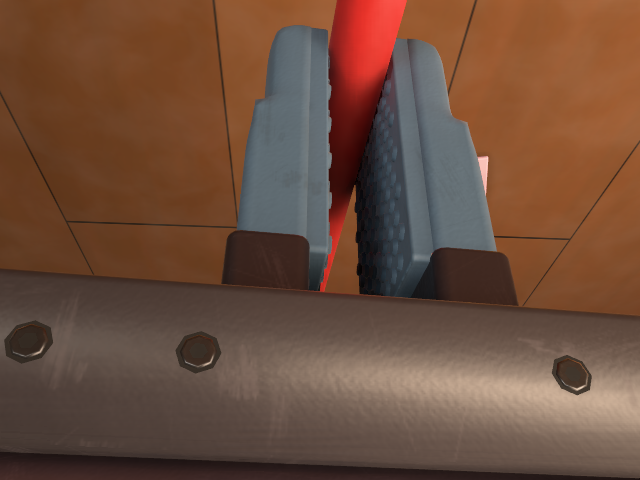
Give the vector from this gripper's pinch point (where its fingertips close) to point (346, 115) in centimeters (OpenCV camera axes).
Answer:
(0.0, 0.5, -1.3)

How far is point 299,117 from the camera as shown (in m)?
0.095

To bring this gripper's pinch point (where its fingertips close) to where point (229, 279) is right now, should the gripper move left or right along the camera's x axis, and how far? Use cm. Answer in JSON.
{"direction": "left", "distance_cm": 1.7}

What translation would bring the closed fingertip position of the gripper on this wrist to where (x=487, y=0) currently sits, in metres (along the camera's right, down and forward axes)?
(0.084, -0.098, 0.181)

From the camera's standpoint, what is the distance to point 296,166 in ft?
0.292

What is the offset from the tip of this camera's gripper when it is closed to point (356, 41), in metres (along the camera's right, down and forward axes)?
(0.001, -0.005, -0.027)

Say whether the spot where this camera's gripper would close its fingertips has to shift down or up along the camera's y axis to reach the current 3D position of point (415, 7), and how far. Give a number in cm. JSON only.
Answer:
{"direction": "up", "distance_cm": 9.6}

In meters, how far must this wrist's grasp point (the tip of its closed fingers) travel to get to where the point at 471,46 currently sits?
0.235

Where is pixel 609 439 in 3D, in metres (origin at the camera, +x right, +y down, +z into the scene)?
(0.032, 0.022, 0.064)

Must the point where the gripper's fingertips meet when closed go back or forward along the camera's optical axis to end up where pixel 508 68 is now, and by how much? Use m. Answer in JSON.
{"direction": "forward", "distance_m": 0.218}

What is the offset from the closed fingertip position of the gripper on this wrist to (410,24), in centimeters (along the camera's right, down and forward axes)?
(4.5, -9.0, 19.4)

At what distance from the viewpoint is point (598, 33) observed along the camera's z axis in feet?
1.067

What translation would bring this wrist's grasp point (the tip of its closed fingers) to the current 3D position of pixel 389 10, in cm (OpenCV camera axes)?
(0.6, -0.8, -3.2)

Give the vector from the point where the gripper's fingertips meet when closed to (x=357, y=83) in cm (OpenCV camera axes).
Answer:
(0.2, 0.1, -2.0)

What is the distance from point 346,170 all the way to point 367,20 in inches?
1.49

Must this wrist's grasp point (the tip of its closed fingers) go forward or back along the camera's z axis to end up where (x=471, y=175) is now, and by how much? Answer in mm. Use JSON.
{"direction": "back", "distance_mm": 34}

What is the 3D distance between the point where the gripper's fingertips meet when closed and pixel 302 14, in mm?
211

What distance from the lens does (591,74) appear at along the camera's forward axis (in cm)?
34.9
